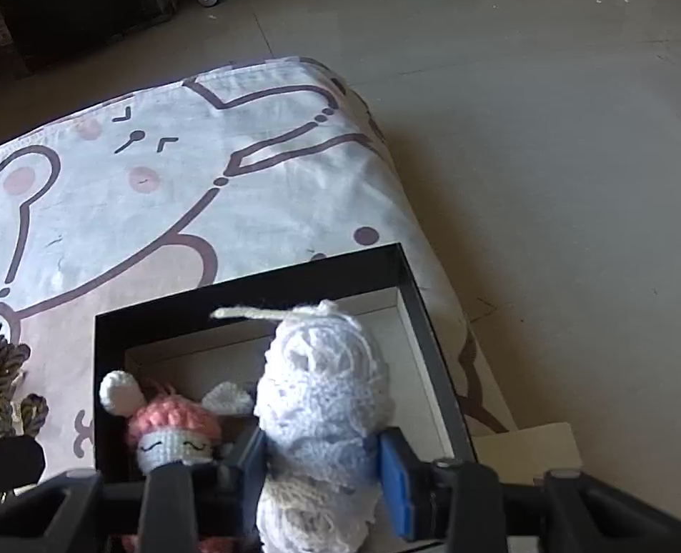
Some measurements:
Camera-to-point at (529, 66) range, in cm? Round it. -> 84
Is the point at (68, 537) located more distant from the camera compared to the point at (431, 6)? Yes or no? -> no
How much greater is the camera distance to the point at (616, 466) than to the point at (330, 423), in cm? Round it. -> 32
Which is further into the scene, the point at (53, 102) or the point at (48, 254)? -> point at (53, 102)
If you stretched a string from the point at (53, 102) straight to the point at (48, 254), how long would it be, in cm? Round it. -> 68
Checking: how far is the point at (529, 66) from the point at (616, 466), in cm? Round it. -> 68
